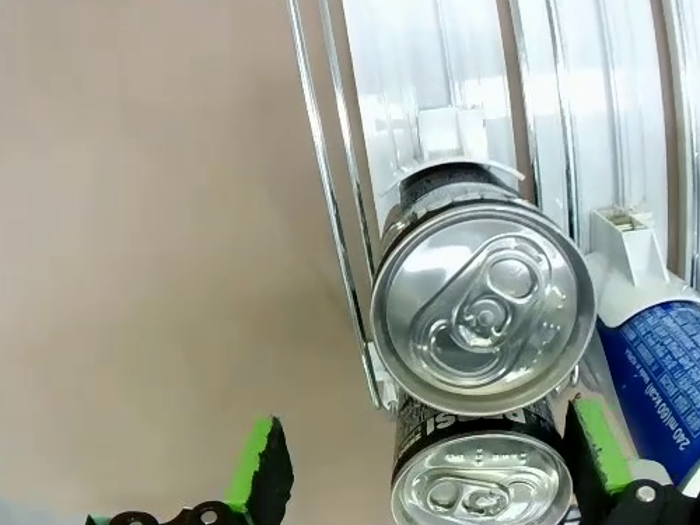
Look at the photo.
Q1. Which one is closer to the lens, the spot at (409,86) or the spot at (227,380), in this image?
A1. the spot at (409,86)

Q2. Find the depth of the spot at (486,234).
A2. 10.6cm

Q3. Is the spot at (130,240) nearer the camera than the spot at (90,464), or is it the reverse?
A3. the spot at (130,240)

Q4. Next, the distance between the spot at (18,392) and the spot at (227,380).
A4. 17.8cm

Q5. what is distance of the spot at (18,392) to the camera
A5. 30.7cm

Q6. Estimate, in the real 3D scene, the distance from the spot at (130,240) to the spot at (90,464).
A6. 18.5cm

